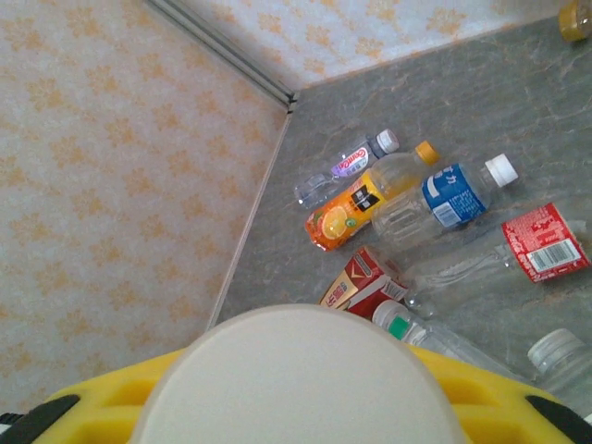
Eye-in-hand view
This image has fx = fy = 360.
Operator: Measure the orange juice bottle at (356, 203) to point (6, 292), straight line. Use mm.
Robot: 579 mm
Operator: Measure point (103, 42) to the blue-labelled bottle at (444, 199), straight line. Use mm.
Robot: 630 mm
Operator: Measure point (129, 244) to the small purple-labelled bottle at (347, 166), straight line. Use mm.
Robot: 447 mm
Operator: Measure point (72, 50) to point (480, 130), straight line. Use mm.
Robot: 654 mm
